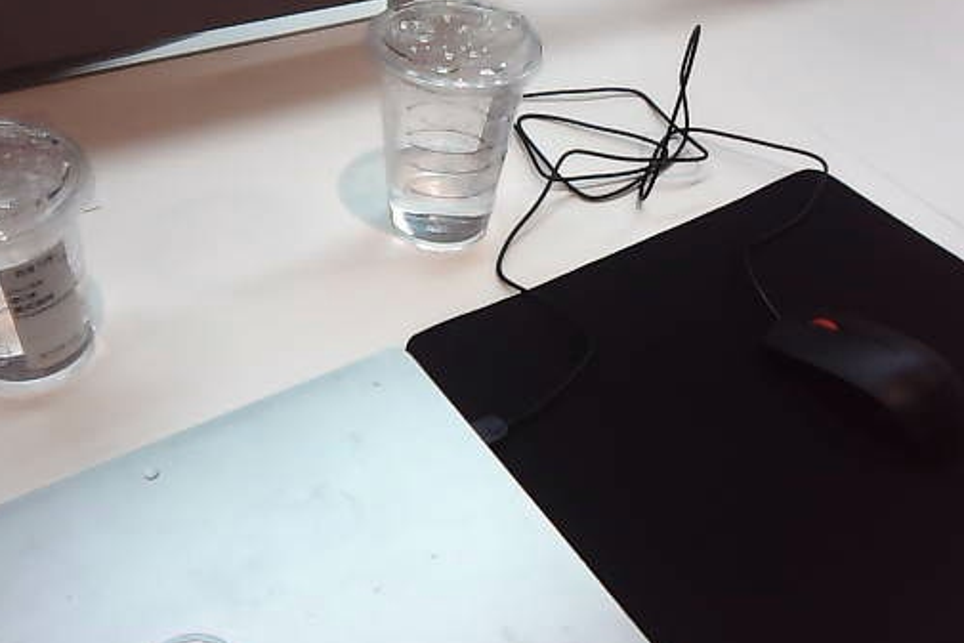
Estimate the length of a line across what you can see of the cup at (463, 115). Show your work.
Real size ~ 13.7 cm
Edge pixels: (449, 2), (479, 238)
Size in the image = sqrt((479 - 449)**2 + (238 - 2)**2) = 238 px
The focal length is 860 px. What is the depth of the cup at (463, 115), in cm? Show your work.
Distance = focal length * real size / size in the image = 860 * 13.7 / 238 = 49.5 cm
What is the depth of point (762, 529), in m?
0.414
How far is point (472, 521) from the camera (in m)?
0.385
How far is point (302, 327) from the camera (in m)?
0.484
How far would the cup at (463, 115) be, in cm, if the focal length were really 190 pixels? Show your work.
Distance = focal length * real size / size in the image = 190 * 13.7 / 238 = 10.9 cm
